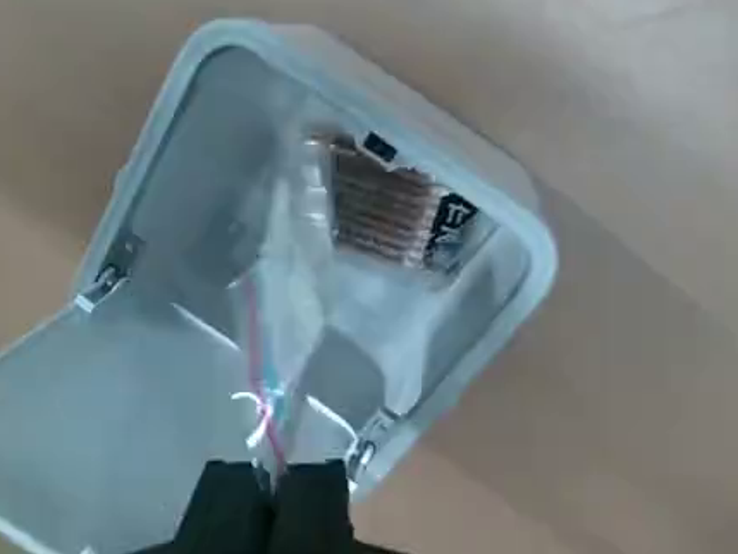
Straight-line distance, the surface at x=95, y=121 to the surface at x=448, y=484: 0.294 meters.
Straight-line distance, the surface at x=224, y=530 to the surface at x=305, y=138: 0.239 meters.
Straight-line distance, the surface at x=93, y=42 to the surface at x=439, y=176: 0.231 meters.
